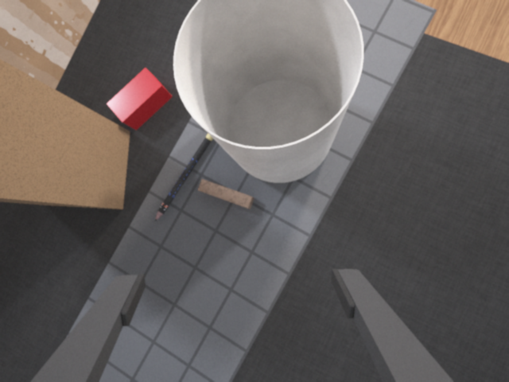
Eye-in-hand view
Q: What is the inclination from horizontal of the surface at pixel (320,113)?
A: around 0°
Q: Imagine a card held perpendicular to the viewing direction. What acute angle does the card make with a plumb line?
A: around 81°
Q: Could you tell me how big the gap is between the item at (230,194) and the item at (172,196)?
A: around 20 mm
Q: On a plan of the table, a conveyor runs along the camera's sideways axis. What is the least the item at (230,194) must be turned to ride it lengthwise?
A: around 20°
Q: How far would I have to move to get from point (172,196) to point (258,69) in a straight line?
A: around 181 mm
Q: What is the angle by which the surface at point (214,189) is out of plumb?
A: around 90°
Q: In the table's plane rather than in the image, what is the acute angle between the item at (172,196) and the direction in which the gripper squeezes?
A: around 56°
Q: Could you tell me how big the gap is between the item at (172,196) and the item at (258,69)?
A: around 13 mm
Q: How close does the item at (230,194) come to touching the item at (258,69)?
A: around 23 mm
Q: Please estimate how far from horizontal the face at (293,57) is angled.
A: around 90°
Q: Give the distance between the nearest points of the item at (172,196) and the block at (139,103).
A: around 70 mm
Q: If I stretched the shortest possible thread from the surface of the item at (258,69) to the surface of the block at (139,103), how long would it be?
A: around 82 mm
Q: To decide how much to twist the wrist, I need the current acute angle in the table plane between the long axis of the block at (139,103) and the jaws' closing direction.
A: around 40°
